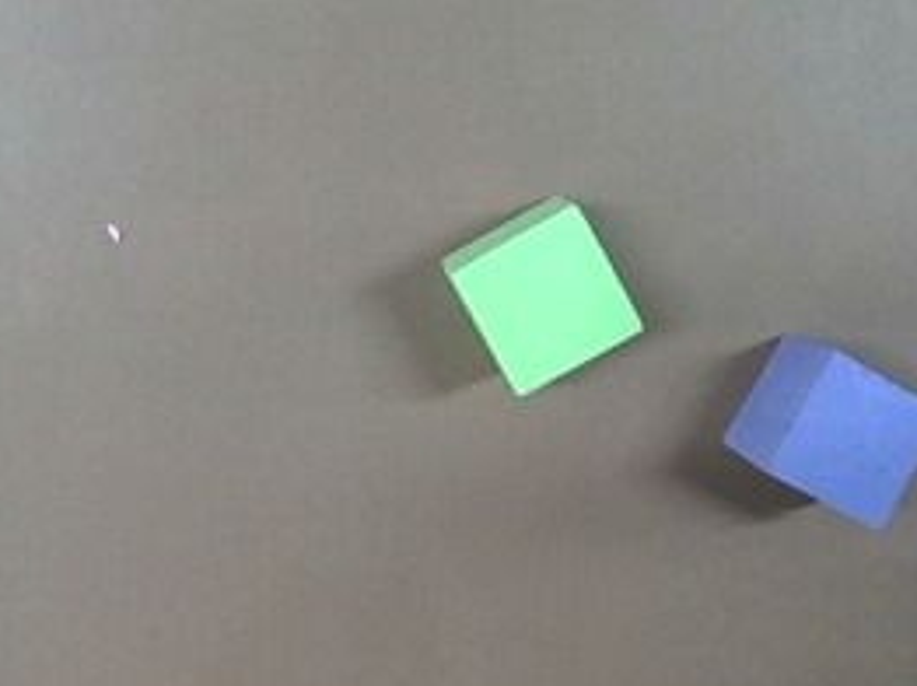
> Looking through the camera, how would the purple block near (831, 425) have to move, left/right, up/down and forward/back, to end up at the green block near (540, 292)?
4.9 inches to the left, 2.2 inches up and 0.4 inches back
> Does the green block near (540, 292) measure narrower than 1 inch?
no
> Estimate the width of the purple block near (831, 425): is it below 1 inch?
no
